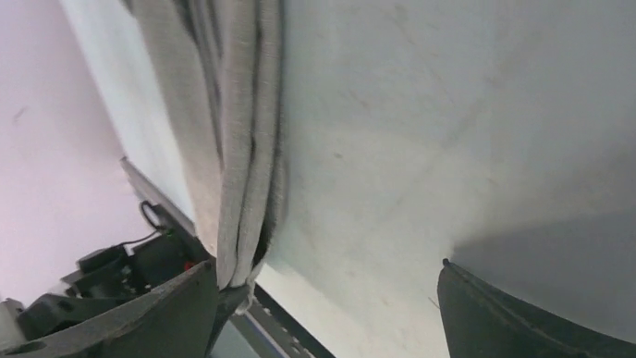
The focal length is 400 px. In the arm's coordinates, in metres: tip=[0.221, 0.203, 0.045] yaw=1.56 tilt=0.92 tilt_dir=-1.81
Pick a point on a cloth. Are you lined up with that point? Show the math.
Cloth: pixel (212, 39)
Spot straight below the gripper: (396, 227)
Offset right in the image ≈ -0.126 m
Offset up in the image ≈ 0.049 m
Image right, in the arm's axes = (cos(yaw), sin(yaw)) = (cos(1.56), sin(1.56)) = (0.011, 1.000)
Image up, in the arm's axes = (-sin(yaw), cos(yaw)) = (-1.000, 0.011)
Move = offset right · image right + offset up · image up = -0.126 · (0.011, 1.000) + 0.049 · (-1.000, 0.011) = (-0.050, -0.125) m
New position = tip + move = (0.221, 0.203) + (-0.050, -0.125) = (0.171, 0.078) m
Distance to move = √((-0.050)² + (-0.125)²) = 0.135 m
Lined up (within 0.02 m)? 0.135 ≥ 0.02, so no
